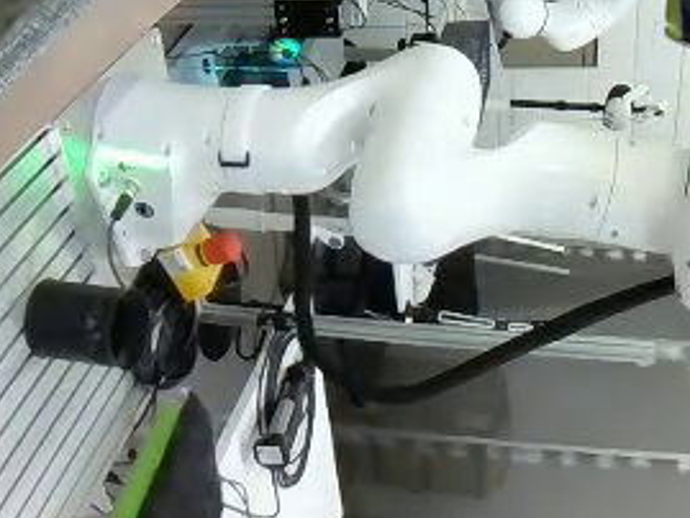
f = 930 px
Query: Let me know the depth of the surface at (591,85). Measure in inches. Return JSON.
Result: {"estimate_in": 128.4}
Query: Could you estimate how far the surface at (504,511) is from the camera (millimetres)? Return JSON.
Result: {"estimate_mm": 3127}
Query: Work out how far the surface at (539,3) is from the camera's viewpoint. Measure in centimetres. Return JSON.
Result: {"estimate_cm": 178.2}
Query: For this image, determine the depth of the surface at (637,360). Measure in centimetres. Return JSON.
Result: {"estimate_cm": 354.8}
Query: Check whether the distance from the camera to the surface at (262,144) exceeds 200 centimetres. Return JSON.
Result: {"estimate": false}
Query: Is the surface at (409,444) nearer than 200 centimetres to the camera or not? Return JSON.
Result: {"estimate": false}
